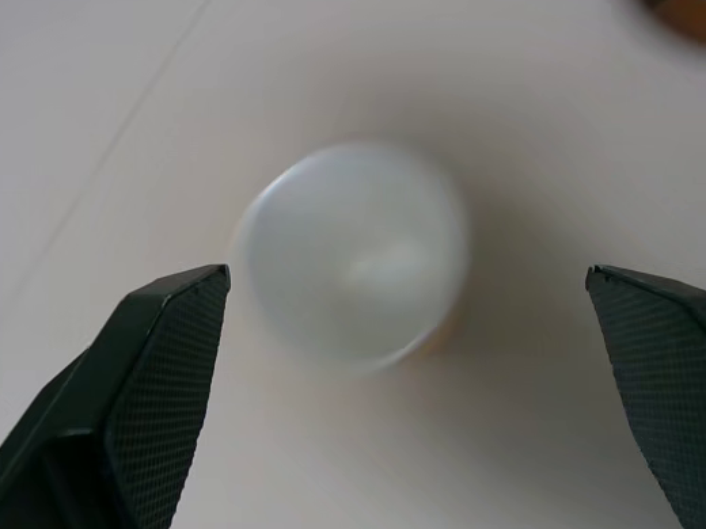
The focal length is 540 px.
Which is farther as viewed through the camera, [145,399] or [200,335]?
[200,335]

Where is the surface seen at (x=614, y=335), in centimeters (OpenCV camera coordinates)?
(4.7, 1.3, 9.6)

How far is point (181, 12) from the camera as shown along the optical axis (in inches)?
13.45

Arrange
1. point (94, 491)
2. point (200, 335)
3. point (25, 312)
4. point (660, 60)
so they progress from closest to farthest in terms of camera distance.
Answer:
point (94, 491) < point (200, 335) < point (660, 60) < point (25, 312)

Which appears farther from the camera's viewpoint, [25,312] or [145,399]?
[25,312]

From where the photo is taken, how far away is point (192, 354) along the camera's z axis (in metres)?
0.084

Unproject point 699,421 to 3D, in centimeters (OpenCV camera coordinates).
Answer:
(4.6, 2.1, 7.2)

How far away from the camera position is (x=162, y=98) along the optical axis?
32.7 centimetres

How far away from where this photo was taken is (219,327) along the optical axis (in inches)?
3.94

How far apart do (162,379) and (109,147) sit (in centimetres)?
30.2

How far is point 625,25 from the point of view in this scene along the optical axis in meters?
0.253

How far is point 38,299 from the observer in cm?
31.6

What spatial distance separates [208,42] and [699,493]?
1.103 ft

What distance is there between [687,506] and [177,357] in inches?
2.94

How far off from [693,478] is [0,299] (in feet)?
1.194

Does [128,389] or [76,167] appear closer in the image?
[128,389]

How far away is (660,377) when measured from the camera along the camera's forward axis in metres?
0.081

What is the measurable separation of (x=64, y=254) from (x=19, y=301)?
0.131 feet

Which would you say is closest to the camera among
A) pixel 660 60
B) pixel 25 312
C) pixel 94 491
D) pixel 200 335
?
pixel 94 491

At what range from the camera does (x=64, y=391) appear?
62 mm

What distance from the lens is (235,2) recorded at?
0.330 metres

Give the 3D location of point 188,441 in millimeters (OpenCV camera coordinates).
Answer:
(-25, 27, 82)
